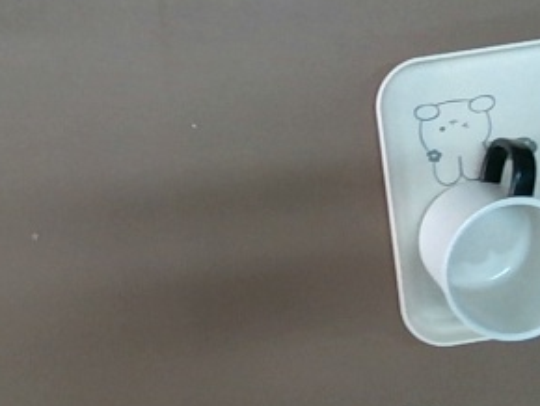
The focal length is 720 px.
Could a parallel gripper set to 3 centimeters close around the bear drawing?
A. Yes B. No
B
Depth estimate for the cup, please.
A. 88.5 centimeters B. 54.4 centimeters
B
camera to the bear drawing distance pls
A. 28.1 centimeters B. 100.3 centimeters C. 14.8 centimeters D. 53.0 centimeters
D
